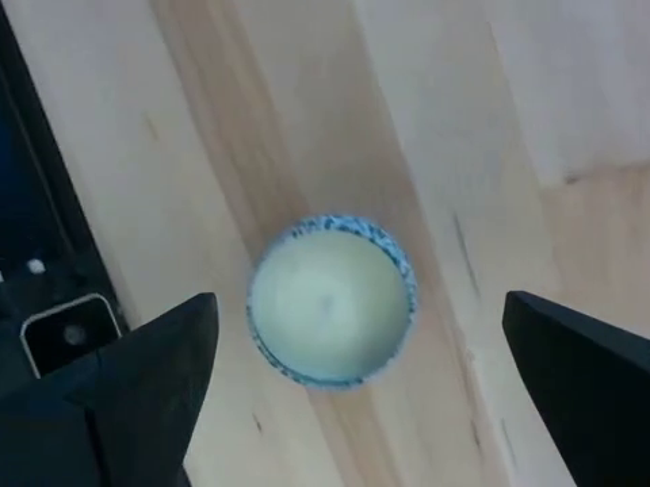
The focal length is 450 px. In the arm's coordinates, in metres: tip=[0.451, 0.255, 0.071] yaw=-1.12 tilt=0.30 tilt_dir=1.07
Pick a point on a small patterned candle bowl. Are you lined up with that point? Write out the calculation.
Small patterned candle bowl: at (332, 300)
Spot straight below the gripper: (385, 282)
Gap right in the image ≈ -0.018 m
Gap up in the image ≈ -0.007 m
Image right, in the arm's axes = (cos(yaw), sin(yaw)) = (cos(-1.12), sin(-1.12)) = (0.436, -0.900)
Image up, in the arm's axes = (-sin(yaw), cos(yaw)) = (0.900, 0.436)
Move = gap right · image right + gap up · image up = -0.018 · (0.436, -0.900) + (-0.007) · (0.900, 0.436) = (-0.014, 0.013) m
Target = tip + move = (0.451, 0.255) + (-0.014, 0.013) = (0.437, 0.268) m
Distance to move = √((-0.014)² + 0.013²) = 0.019 m
Lined up (within 0.02 m)? 0.019 < 0.02, so yes
